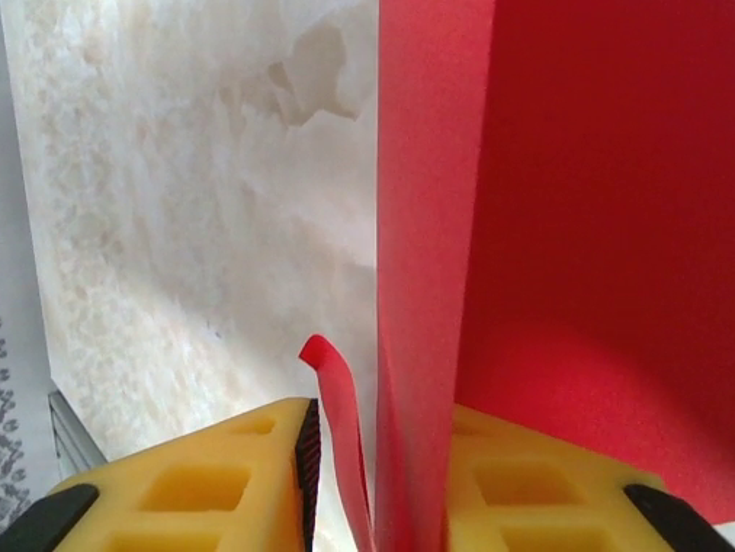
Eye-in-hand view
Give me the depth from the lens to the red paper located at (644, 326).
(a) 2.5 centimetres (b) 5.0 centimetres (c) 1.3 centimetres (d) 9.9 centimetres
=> (d)
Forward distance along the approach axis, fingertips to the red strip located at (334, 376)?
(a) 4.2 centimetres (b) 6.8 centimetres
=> (b)
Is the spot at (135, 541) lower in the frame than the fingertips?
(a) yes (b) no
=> (a)
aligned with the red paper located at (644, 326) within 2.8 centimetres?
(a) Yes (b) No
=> (b)
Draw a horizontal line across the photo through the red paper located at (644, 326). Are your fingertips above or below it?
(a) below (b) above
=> (a)
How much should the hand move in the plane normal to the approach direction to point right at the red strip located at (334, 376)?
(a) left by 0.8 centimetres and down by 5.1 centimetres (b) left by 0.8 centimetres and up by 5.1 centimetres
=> (a)
